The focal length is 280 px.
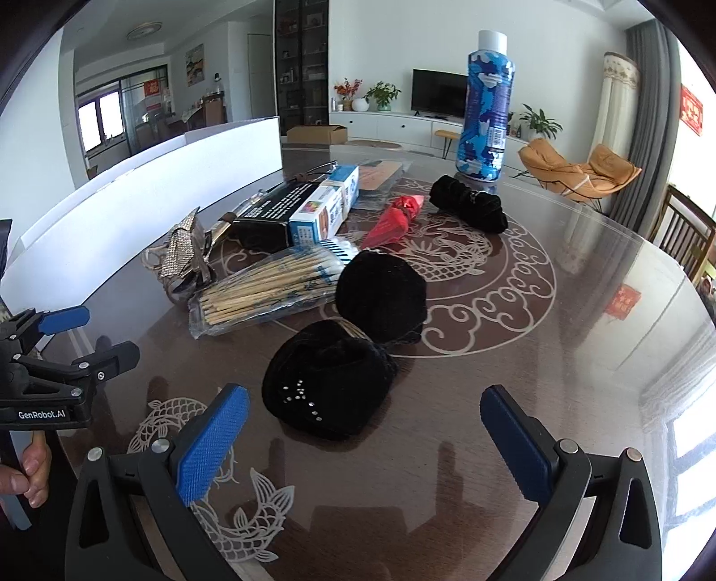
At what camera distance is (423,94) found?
2.29 meters

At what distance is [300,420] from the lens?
12.1 centimetres

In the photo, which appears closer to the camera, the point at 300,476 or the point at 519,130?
the point at 300,476

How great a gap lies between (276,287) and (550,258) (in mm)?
299

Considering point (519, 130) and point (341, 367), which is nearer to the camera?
point (341, 367)

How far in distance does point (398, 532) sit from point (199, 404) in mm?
135

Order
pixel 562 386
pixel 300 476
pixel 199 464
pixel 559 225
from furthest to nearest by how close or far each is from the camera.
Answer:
1. pixel 559 225
2. pixel 562 386
3. pixel 300 476
4. pixel 199 464

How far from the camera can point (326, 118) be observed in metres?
2.87

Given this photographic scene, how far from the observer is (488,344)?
18.1 cm

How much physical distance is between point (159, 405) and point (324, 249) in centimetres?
16.9

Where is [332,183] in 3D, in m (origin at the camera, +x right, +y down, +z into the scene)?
(-0.034, -0.128, 0.270)

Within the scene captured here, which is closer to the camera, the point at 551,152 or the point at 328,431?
the point at 328,431

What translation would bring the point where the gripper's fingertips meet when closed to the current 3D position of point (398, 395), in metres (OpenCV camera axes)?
(0.019, 0.016, 0.025)

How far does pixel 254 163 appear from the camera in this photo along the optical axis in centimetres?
38.1

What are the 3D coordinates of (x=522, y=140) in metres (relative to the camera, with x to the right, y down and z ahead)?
(1.651, -1.726, 2.133)

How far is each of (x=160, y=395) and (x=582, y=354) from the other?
0.32m

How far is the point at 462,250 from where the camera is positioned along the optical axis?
0.27 metres

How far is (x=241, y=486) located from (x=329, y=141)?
3.16 meters

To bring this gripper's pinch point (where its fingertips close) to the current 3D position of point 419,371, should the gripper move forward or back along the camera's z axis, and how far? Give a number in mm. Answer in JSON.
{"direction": "forward", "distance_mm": 37}

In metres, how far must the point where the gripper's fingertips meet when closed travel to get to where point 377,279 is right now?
0.06

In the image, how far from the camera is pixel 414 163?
504 millimetres

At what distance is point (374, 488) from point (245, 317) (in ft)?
0.47

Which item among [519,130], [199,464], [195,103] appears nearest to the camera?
[199,464]

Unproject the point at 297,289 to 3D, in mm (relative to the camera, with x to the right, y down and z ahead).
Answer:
(-49, -12, 195)

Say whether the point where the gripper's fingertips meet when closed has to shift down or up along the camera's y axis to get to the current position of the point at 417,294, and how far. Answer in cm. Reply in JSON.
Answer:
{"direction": "up", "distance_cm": 4.3}

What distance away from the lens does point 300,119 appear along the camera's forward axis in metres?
2.99

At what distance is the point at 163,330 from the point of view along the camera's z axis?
181 millimetres
